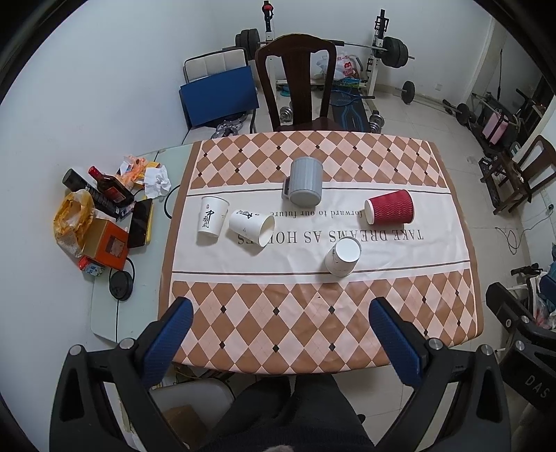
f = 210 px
How far does the spot at <351, 70> lie from the point of view of this shot? Tell me briefly.
151.2 cm.
In terms of depth, which comes first from the camera: the spot at <256, 344> or the spot at <248, 97>? Answer in a sentence.
It looks like the spot at <256, 344> is nearer.
Check if the spot at <455, 174> is closer to camera than the spot at <227, 348>.
no
How far apart are the spot at <248, 97> and the spot at <351, 70> in real space, point to point? Answer in a sentence.
That's roughly 120.4 cm.
Need depth of the spot at <110, 163> from the camera. Tell me briefly.
57.9 cm, roughly.
Estimate how far from the lens the spot at <304, 348> is. Tell me briefly.
Somewhere near 42.6 cm.
